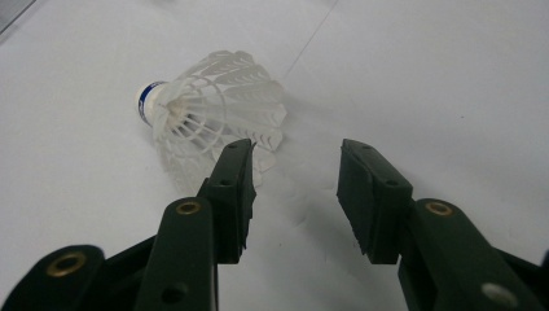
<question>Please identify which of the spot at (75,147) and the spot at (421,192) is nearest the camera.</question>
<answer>The spot at (421,192)</answer>
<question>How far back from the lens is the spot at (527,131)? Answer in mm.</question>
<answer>About 123 millimeters</answer>
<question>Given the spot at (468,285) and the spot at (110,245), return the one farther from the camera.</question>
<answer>The spot at (110,245)</answer>
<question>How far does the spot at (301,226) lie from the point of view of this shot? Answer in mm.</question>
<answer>About 126 millimeters</answer>
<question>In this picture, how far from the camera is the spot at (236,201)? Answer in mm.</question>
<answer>About 73 millimeters</answer>
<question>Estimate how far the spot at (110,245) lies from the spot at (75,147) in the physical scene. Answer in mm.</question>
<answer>About 71 millimeters</answer>
